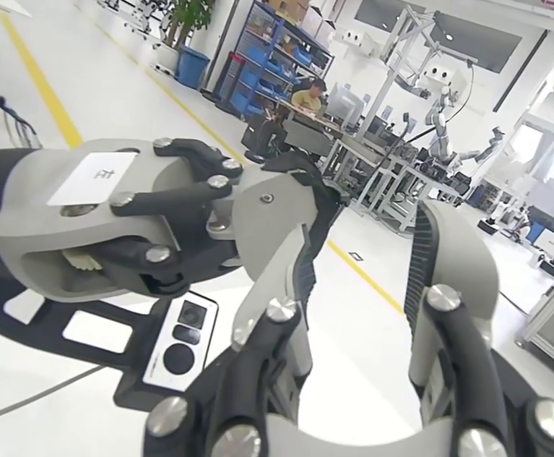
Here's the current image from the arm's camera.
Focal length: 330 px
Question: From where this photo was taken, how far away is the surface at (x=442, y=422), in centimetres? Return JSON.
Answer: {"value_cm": 5.7}

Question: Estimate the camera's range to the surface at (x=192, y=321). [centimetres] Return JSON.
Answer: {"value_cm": 22.8}

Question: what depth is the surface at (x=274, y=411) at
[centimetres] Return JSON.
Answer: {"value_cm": 7.5}

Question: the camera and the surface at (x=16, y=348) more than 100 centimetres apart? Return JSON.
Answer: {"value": false}

